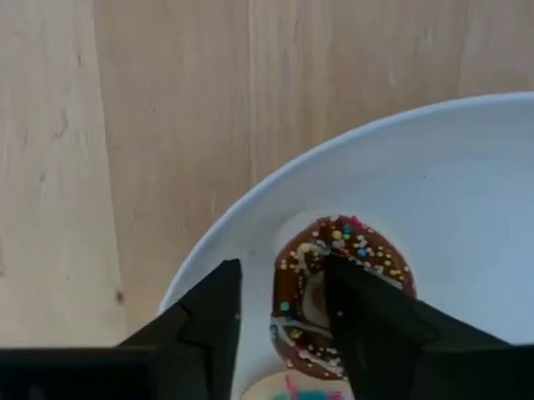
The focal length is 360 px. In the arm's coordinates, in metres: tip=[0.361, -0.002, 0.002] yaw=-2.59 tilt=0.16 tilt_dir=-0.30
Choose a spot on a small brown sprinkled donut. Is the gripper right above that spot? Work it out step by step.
Small brown sprinkled donut: pixel (290, 291)
Spot straight below the gripper: (279, 265)
Gap right in the picture ≈ 0.003 m
Gap up in the picture ≈ -0.004 m
Picture right, in the arm's axes = (cos(yaw), sin(yaw)) = (cos(-2.59), sin(-2.59)) = (-0.852, -0.524)
Picture up, in the arm's axes = (-sin(yaw), cos(yaw)) = (0.524, -0.852)
Move = gap right × picture right + gap up × picture up = 0.003 × (-0.852, -0.524) + (-0.004) × (0.524, -0.852) = (-0.005, 0.002) m
Target = tip + move = (0.361, -0.002) + (-0.005, 0.002) = (0.356, 0.000) m
Length of the move = √((-0.005)² + 0.002²) = 0.005 m
Lined up (within 0.02 m)? 0.005 < 0.02, so yes
